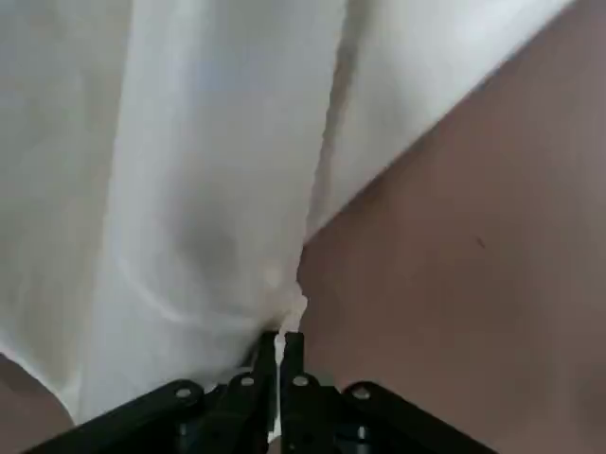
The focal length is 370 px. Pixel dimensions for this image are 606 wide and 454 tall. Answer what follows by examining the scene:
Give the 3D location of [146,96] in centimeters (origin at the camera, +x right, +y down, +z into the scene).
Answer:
(-5.6, -4.8, 12.9)

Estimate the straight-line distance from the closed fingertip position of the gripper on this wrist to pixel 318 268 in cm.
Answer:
5.6

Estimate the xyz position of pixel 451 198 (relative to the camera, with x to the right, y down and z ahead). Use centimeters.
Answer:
(8.3, -1.9, 20.7)

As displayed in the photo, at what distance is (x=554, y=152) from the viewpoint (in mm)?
214

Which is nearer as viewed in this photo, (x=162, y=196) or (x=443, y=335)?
(x=162, y=196)

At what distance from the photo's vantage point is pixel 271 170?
14.2 centimetres

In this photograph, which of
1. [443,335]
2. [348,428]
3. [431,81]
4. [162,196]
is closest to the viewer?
[348,428]

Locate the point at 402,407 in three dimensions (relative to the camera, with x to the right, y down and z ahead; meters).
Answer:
(0.026, 0.046, 0.097)

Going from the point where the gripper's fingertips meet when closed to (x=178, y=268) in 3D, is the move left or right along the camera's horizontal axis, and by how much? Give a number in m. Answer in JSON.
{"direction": "left", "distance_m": 0.038}

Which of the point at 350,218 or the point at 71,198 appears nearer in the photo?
the point at 71,198

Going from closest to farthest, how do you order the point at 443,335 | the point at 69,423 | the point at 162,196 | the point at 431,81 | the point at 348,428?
the point at 348,428 < the point at 162,196 < the point at 431,81 < the point at 69,423 < the point at 443,335

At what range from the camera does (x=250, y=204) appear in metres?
0.141

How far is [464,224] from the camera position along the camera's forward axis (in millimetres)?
217

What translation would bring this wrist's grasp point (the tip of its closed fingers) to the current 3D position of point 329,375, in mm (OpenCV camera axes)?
(24, 40, 76)

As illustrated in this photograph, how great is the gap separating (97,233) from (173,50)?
0.269ft

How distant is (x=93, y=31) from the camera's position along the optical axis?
5.26 inches

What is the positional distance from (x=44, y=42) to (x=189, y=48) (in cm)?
5.9

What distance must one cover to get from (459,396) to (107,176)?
27.8 cm

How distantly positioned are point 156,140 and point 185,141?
0.011 m

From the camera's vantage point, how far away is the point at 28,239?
148 mm

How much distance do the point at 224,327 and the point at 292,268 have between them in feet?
0.130

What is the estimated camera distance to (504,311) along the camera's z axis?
25.4cm

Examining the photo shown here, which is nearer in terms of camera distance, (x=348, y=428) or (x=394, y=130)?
(x=348, y=428)

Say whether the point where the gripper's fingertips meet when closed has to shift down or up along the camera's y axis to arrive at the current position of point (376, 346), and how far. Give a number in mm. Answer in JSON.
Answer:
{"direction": "down", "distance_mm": 22}

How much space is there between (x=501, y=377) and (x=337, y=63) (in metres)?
0.263

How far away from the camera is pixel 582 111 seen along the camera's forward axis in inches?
8.21

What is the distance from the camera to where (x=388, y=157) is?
0.601 ft
